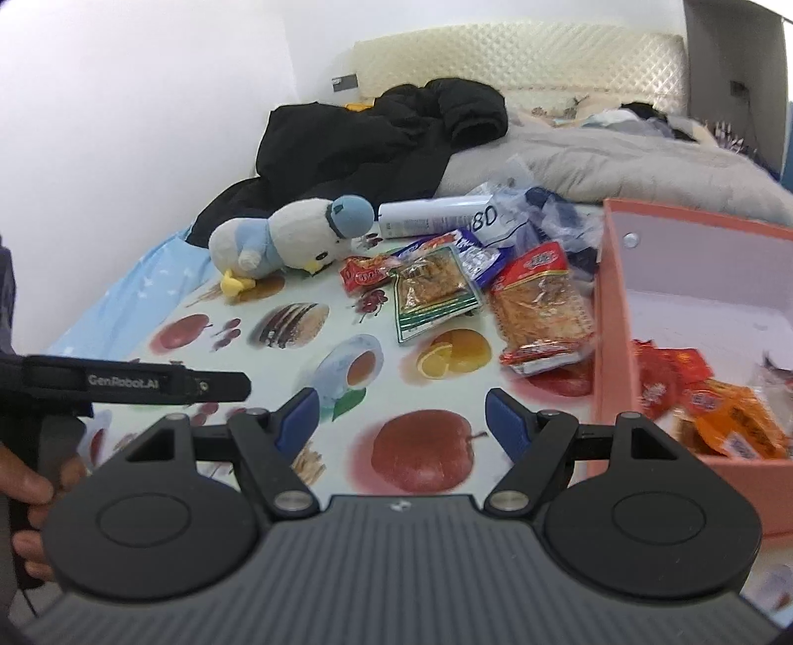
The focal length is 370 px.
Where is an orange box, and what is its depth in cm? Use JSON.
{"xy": [684, 276], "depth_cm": 35.5}
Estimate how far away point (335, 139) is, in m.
0.684
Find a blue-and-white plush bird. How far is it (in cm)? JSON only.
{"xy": [310, 233], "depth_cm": 49.9}
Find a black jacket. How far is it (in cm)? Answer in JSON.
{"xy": [392, 151], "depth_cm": 70.2}
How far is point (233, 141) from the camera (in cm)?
154.7
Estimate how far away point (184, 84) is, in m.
1.160
